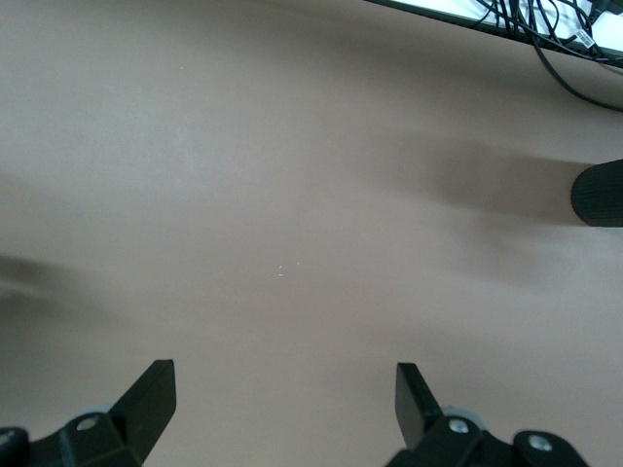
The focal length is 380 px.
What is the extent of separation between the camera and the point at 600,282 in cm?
58.0

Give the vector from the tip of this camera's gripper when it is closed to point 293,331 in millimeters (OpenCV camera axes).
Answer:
(-21, 87, 412)

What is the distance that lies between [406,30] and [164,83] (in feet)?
1.217

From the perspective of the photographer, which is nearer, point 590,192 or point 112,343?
point 590,192

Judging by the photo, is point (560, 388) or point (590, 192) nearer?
point (590, 192)

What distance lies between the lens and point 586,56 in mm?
567

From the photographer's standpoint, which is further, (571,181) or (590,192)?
(571,181)

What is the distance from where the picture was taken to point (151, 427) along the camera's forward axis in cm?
12.7

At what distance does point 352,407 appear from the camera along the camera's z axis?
1.907ft

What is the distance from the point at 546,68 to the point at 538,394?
19.86 inches

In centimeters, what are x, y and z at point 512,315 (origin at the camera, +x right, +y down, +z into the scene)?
(30.8, 12.5, 58.0)

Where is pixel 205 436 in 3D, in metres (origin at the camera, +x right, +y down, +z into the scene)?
(-0.168, 0.313, 0.580)

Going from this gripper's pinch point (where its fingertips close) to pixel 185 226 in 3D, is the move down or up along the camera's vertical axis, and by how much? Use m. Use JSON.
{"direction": "up", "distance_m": 0.073}

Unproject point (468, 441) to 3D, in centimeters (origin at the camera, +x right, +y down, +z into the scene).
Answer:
(4.1, 5.4, 9.8)

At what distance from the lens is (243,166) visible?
1.857 ft

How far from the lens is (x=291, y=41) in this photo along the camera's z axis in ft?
1.839

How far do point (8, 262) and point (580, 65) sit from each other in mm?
920

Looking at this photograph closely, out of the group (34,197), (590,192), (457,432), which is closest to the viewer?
(457,432)

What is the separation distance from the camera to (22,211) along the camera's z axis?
564mm

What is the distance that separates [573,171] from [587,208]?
67 millimetres

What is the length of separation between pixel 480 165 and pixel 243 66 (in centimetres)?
38.7

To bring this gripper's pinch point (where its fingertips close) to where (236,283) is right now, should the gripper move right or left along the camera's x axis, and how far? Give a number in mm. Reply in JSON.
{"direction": "left", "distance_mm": 107}

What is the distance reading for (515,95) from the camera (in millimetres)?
568

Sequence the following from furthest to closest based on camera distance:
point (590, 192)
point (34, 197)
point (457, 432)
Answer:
point (34, 197) > point (590, 192) > point (457, 432)

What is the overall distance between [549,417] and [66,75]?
90.8cm

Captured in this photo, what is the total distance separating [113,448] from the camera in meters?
0.097

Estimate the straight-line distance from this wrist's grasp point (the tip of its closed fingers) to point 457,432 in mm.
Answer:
80
